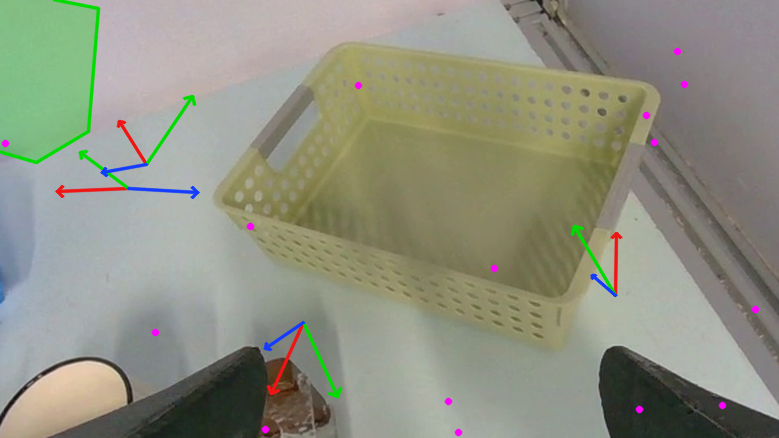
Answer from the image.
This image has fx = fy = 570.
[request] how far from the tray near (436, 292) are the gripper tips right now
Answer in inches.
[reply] I'd put it at 9.7 inches.
